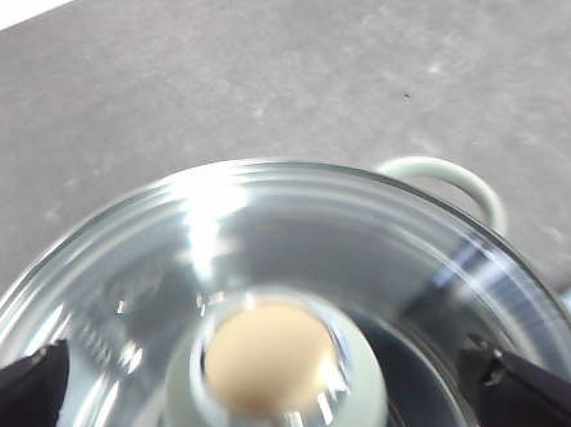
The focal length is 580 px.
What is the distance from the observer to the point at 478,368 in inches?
4.86

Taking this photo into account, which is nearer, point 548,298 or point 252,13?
point 548,298

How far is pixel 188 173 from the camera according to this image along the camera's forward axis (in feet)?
0.90

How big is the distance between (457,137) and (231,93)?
187 mm

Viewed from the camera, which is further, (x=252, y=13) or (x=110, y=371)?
(x=252, y=13)

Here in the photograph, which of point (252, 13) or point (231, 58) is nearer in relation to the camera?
point (231, 58)

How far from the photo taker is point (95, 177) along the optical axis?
1.461 feet

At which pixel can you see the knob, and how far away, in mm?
(273,393), 160 mm

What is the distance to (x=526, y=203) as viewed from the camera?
16.63 inches

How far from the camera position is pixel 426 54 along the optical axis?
1.682ft

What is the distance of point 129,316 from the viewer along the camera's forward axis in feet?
0.91

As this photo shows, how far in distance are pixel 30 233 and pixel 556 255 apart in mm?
368

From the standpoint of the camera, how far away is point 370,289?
0.967ft

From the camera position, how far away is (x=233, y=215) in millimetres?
282

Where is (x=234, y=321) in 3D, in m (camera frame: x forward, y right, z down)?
(0.172, -0.015, 0.032)

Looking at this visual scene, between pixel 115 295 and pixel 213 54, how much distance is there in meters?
0.31

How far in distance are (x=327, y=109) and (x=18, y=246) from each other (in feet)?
0.85

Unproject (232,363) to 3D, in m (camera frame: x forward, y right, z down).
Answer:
(0.165, -0.015, 0.043)
